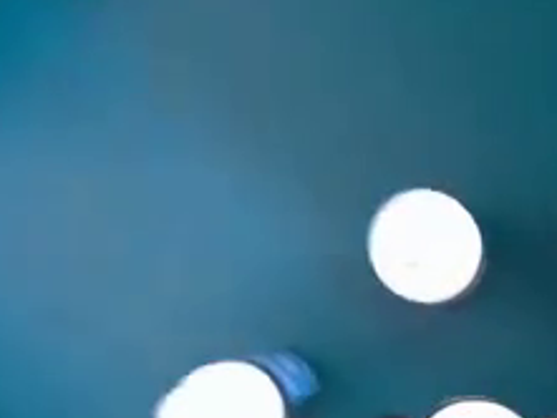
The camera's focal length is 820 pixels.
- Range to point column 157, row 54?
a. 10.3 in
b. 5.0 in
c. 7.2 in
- c
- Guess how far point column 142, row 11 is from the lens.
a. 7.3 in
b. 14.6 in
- a
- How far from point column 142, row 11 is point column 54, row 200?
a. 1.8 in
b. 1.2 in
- a
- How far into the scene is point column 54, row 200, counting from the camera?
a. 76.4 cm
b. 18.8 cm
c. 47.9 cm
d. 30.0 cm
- b
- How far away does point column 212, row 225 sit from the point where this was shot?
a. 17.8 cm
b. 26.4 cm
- a
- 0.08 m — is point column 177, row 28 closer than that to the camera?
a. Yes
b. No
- b
